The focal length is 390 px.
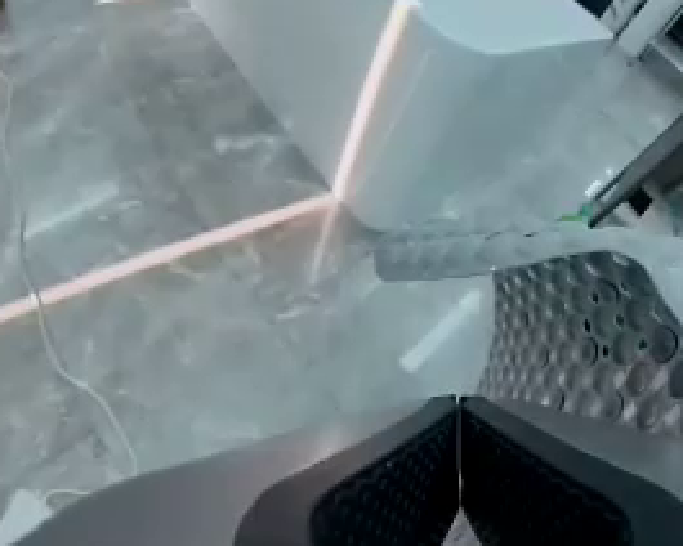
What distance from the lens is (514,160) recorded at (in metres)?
1.261

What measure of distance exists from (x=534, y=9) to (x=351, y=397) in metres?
1.006

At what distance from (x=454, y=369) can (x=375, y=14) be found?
0.787m

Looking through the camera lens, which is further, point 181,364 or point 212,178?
point 212,178

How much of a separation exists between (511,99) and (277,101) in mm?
680

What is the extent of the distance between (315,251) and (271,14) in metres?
0.633

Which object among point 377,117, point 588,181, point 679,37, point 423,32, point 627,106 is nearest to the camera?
point 423,32

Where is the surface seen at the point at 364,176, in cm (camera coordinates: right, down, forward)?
(5.0, -22.8, 91.3)

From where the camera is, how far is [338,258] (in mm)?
981

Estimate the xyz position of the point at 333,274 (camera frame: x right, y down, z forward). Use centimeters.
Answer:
(-1.9, 0.4, 95.8)

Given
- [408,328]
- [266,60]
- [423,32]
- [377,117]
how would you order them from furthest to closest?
[266,60] > [408,328] > [377,117] > [423,32]

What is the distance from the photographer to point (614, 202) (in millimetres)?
885

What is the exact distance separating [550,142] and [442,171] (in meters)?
0.891

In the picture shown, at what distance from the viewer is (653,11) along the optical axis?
198.9 cm

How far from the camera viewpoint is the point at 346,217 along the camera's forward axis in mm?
1043

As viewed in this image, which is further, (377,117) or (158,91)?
(158,91)

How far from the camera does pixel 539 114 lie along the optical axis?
97.8 cm

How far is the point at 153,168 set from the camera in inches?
39.10

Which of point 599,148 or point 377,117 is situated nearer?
point 377,117

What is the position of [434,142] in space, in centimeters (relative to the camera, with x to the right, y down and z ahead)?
(18.2, -26.5, 75.0)

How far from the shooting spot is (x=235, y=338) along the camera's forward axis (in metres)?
0.848

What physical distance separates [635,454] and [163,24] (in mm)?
1691

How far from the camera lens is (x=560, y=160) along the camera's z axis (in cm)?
138.4
